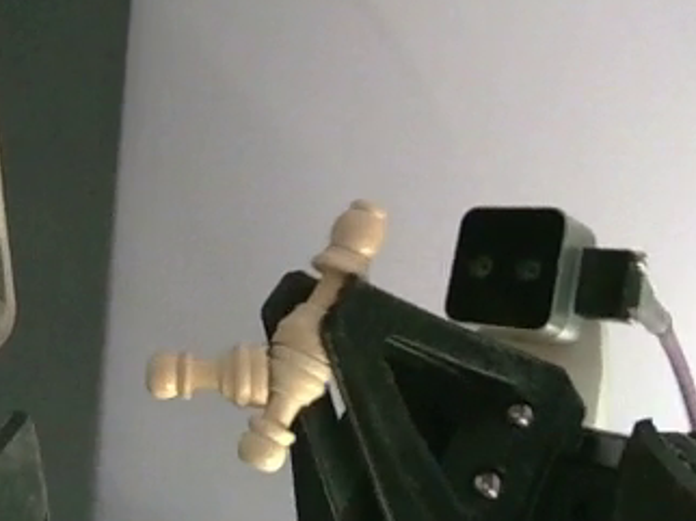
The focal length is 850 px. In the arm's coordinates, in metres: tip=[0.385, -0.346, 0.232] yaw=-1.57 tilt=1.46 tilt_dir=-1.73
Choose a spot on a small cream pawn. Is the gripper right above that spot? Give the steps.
Small cream pawn: pixel (303, 372)
Where the gripper would land: left of the image
Gap right in the image ≈ 0.078 m
Gap up in the image ≈ -0.070 m
Image right, in the arm's axes = (cos(yaw), sin(yaw)) = (cos(-1.57), sin(-1.57)) = (0.001, -1.000)
Image up, in the arm's axes = (-sin(yaw), cos(yaw)) = (1.000, 0.001)
Move = gap right * image right + gap up * image up = 0.078 * (0.001, -1.000) + (-0.070) * (1.000, 0.001) = (-0.070, -0.078) m
New position = tip + move = (0.385, -0.346) + (-0.070, -0.078) = (0.315, -0.424) m
Length of the move = sqrt((-0.070)^2 + (-0.078)^2) = 0.105 m
Lined up (within 0.02 m)? 0.105 >= 0.02, so no
